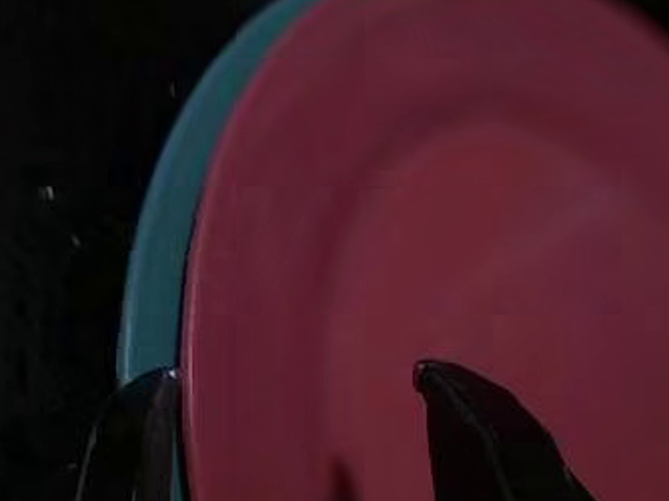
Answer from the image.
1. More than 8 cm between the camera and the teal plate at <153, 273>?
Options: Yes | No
Yes
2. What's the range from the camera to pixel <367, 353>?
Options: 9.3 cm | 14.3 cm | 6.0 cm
14.3 cm
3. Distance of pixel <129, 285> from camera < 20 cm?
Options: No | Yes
Yes
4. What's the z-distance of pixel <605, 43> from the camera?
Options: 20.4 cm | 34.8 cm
20.4 cm
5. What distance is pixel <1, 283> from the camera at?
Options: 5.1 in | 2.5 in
5.1 in
